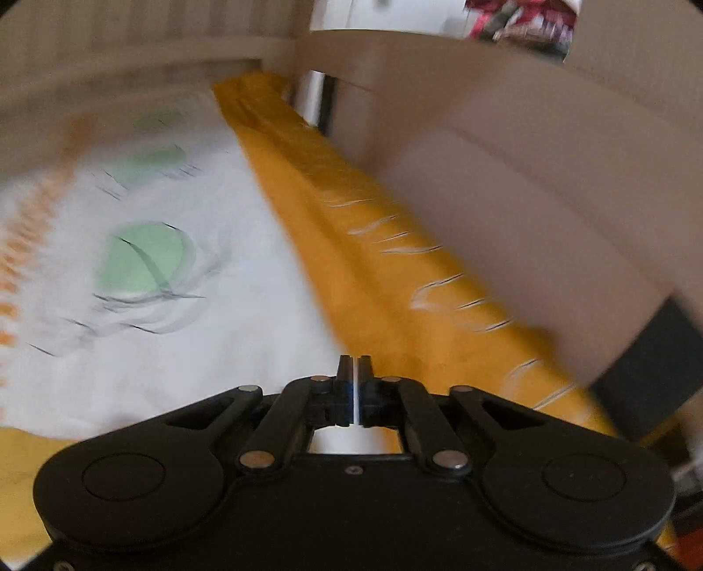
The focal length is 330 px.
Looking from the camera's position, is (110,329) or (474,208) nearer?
(110,329)

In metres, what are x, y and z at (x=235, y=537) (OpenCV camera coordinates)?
(-0.018, 0.038, 0.036)

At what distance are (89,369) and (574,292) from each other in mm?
429

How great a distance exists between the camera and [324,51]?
612mm

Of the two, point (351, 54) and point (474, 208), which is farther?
point (351, 54)

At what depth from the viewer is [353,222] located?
1.149 feet

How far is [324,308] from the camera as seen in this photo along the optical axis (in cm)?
27.3

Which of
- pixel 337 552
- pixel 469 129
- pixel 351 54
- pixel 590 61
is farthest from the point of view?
pixel 351 54

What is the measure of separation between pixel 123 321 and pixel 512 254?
38.2 cm

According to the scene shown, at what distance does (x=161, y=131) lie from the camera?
55.8cm

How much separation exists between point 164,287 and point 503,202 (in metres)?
0.348

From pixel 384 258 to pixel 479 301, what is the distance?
100 mm

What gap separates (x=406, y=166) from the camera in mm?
452

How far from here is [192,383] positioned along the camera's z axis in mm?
212

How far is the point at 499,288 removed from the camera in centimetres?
33.8

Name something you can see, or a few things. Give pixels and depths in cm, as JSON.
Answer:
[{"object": "wooden side rail", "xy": [505, 197], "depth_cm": 31.2}, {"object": "white sheet", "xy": [197, 359], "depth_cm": 22.7}]

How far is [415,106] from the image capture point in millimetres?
403

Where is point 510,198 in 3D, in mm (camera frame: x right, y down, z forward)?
(161, -92, 305)
